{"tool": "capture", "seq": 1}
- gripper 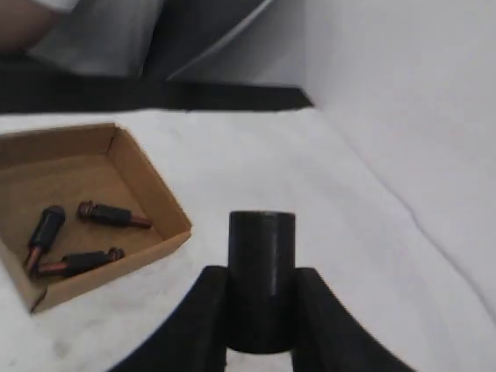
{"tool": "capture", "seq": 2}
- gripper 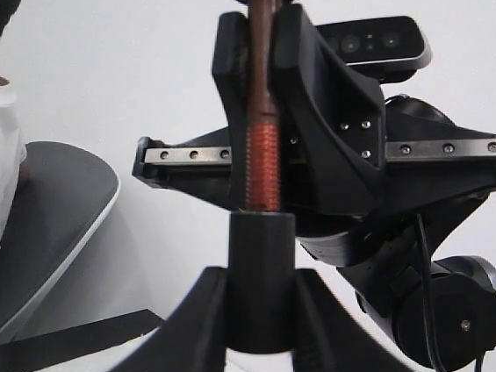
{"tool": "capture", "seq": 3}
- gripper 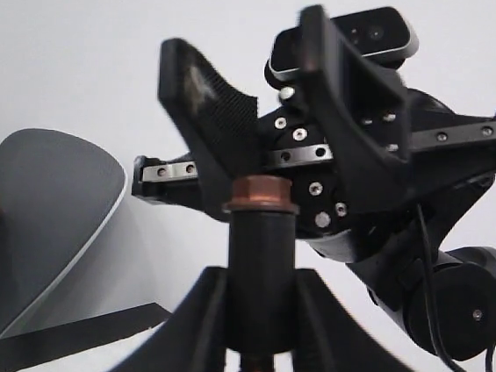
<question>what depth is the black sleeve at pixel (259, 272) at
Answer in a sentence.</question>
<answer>The distance from the camera to the black sleeve at pixel (259, 272) comes out to 104 millimetres.</answer>
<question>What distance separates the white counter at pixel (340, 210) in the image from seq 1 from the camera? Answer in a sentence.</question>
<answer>The photo places the white counter at pixel (340, 210) in the image from seq 1 at a depth of 696 millimetres.</answer>
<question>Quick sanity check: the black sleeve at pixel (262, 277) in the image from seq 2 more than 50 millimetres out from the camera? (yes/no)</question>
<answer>yes</answer>
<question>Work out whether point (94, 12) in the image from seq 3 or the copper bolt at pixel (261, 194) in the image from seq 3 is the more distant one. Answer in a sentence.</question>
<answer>Of the two, point (94, 12) in the image from seq 3 and the copper bolt at pixel (261, 194) in the image from seq 3, the farther is point (94, 12) in the image from seq 3.</answer>
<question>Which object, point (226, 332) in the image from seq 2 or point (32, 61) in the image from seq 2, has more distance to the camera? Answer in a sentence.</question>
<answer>Depth comparison of point (226, 332) in the image from seq 2 and point (32, 61) in the image from seq 2: the farther is point (32, 61) in the image from seq 2.</answer>
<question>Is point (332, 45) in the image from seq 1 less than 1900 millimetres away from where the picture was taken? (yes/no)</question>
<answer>yes</answer>
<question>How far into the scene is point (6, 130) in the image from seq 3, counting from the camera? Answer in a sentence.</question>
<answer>Point (6, 130) in the image from seq 3 lies at roughly 1013 millimetres from the camera.</answer>
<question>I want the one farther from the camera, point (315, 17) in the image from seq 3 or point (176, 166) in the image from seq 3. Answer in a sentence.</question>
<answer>Between point (315, 17) in the image from seq 3 and point (176, 166) in the image from seq 3, the greater distance from the camera belongs to point (176, 166) in the image from seq 3.</answer>
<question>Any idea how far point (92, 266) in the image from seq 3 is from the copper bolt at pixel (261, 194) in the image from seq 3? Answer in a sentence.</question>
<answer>A straight line from point (92, 266) in the image from seq 3 to the copper bolt at pixel (261, 194) in the image from seq 3 would be 918 millimetres long.</answer>
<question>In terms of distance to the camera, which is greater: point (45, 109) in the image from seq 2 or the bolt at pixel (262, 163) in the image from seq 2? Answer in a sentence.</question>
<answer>From the camera's viewpoint, the farther of point (45, 109) in the image from seq 2 and the bolt at pixel (262, 163) in the image from seq 2 is point (45, 109) in the image from seq 2.</answer>
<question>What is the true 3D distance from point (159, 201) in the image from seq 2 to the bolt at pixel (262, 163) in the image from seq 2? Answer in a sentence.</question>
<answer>The straight-line distance between point (159, 201) in the image from seq 2 and the bolt at pixel (262, 163) in the image from seq 2 is 773 millimetres.</answer>
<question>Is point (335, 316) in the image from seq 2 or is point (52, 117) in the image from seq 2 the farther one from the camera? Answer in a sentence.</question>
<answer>For point (335, 316) in the image from seq 2 versus point (52, 117) in the image from seq 2, the deeper object is point (52, 117) in the image from seq 2.</answer>
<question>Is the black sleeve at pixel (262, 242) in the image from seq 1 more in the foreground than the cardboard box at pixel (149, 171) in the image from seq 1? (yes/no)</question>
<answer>yes</answer>
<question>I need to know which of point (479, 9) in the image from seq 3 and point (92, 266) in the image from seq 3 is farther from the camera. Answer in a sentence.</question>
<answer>Of point (479, 9) in the image from seq 3 and point (92, 266) in the image from seq 3, the camera is farther from point (92, 266) in the image from seq 3.</answer>
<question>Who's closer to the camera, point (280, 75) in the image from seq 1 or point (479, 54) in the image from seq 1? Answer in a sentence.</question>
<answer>Weighing point (280, 75) in the image from seq 1 against point (479, 54) in the image from seq 1 for camera distance, the nearer is point (479, 54) in the image from seq 1.</answer>
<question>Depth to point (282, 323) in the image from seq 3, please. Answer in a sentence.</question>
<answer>The distance between the lens and point (282, 323) in the image from seq 3 is 104 millimetres.</answer>
